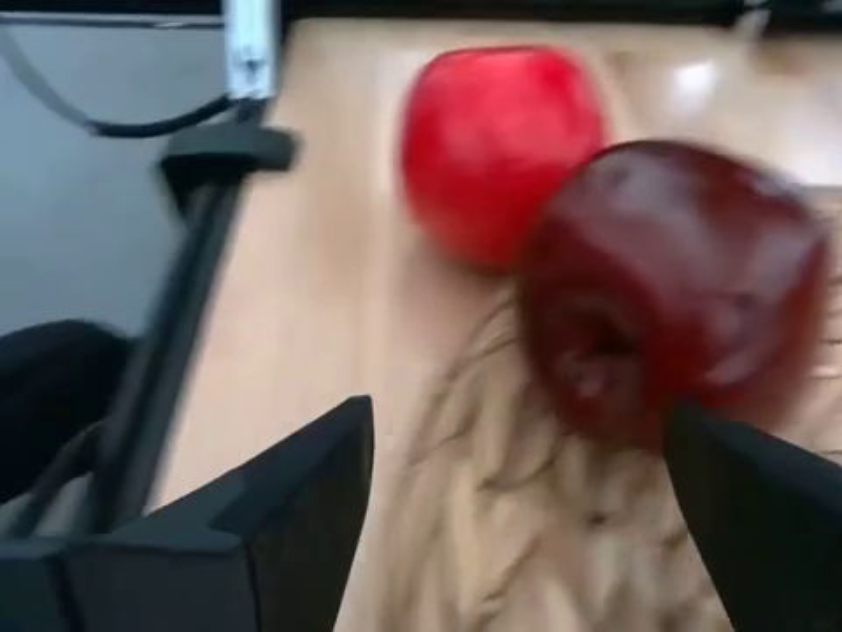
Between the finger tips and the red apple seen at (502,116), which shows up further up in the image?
The red apple seen at (502,116)
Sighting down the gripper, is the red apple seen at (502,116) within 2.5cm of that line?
Nope
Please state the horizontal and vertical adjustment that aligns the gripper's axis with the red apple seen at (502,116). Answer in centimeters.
left 0.2; up 5.2
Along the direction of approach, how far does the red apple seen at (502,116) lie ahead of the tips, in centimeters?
9.4
